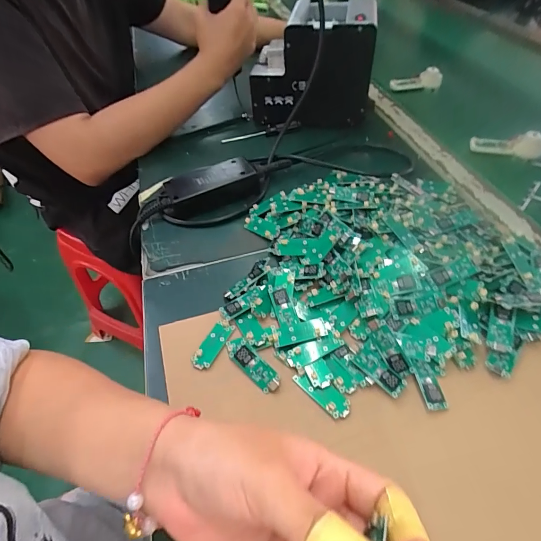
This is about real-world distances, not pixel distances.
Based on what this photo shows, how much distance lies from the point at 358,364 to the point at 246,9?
0.553m

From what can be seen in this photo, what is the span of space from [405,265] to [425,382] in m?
0.108

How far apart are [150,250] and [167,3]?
0.550m

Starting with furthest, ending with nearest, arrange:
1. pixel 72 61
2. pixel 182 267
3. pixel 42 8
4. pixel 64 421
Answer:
pixel 72 61 > pixel 42 8 > pixel 182 267 > pixel 64 421

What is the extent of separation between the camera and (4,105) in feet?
1.517

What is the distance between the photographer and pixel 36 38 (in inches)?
18.42

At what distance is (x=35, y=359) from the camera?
0.953ft

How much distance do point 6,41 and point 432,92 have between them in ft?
2.196

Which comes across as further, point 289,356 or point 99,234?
point 99,234

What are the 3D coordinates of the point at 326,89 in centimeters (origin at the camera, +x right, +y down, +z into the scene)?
(8.1, -26.3, 52.3)

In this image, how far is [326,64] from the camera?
49.2 centimetres

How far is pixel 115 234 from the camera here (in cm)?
75.9

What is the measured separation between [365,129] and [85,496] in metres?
0.598

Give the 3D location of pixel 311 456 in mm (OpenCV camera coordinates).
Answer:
(20, 90, 177)

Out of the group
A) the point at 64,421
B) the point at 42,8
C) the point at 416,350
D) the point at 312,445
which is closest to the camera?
the point at 312,445

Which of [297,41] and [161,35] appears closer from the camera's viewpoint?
[297,41]

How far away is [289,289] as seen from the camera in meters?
0.358

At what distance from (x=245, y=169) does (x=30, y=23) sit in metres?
0.332

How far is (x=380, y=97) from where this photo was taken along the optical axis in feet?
2.140

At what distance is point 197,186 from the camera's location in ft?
1.461

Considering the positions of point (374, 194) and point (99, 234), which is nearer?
point (374, 194)

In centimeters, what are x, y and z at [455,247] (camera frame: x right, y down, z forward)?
(19.1, -2.3, 37.3)

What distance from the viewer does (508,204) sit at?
0.442 m
